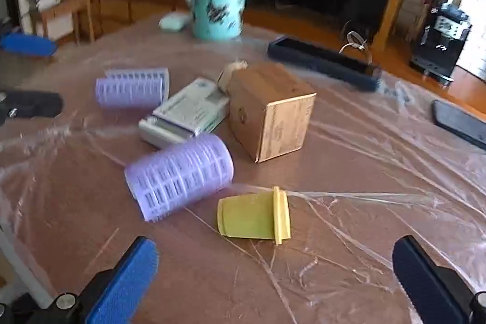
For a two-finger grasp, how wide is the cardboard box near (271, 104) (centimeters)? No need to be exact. about 7 cm
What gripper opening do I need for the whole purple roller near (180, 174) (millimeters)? about 39 mm
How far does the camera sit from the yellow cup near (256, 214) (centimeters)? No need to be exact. about 17 cm
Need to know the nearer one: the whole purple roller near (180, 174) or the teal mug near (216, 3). the whole purple roller
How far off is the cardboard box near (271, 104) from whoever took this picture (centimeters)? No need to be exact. about 20 cm
